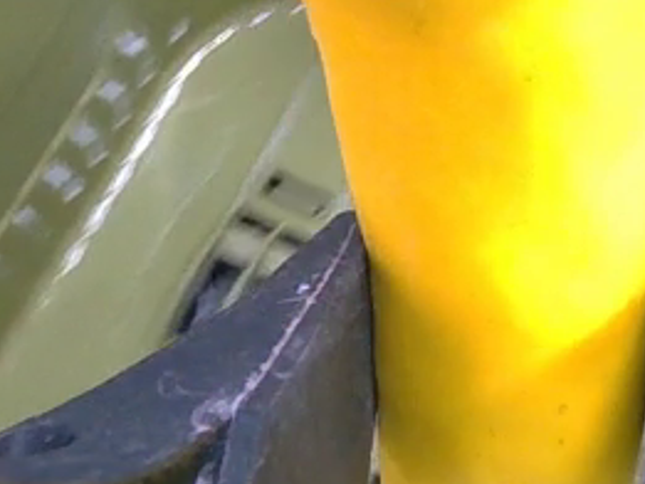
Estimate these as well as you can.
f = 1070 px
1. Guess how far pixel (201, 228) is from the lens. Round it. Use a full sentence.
Measured from the camera, pixel (201, 228) is 0.38 m away.
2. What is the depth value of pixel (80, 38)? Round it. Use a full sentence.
Looking through the camera, pixel (80, 38) is about 0.33 m away.
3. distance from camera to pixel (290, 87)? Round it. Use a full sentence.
In this image, the depth of pixel (290, 87) is roughly 0.38 m.
